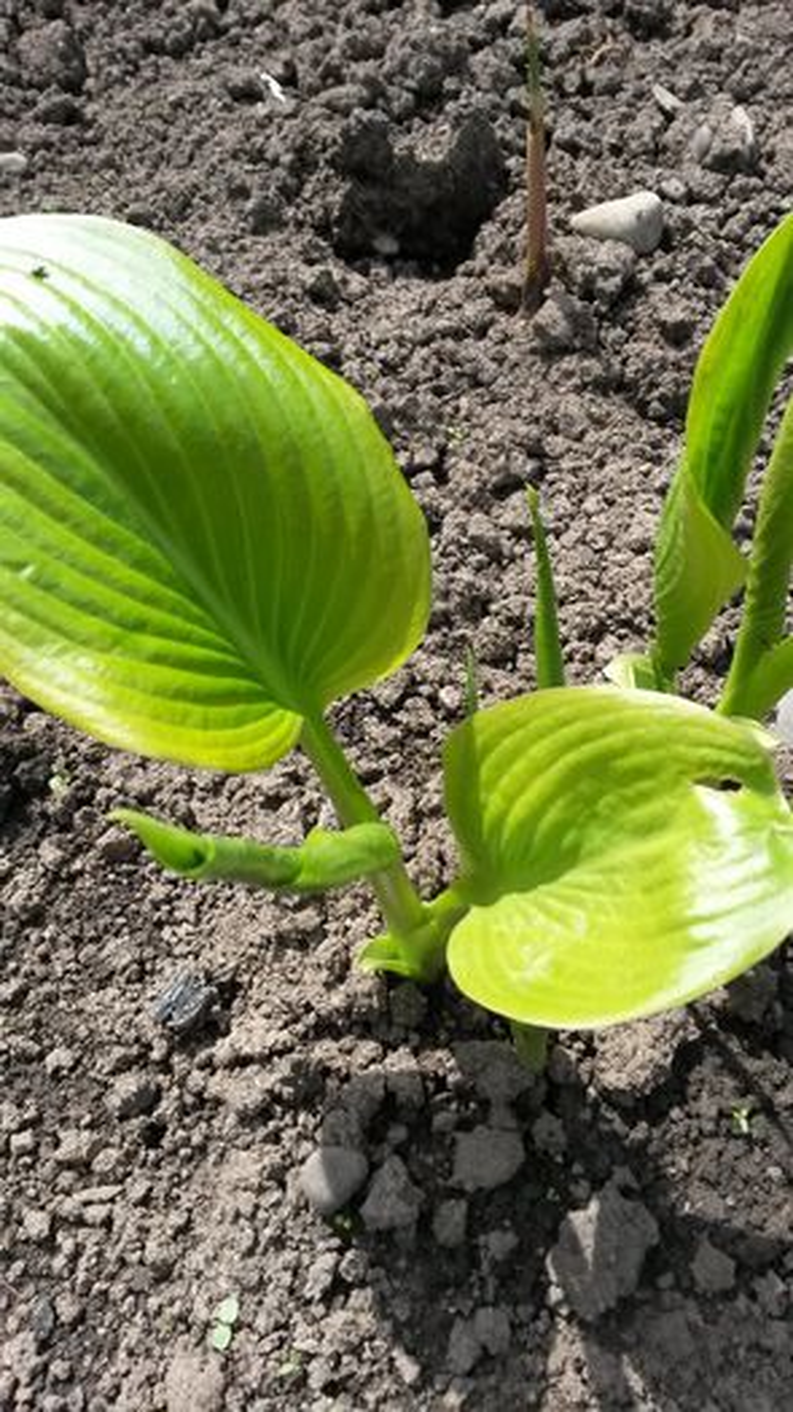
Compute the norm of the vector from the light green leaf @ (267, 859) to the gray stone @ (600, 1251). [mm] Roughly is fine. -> 212 mm
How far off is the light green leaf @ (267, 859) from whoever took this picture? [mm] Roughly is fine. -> 612 mm
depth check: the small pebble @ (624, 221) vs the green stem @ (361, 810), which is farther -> the small pebble
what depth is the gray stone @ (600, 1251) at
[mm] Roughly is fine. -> 741 mm
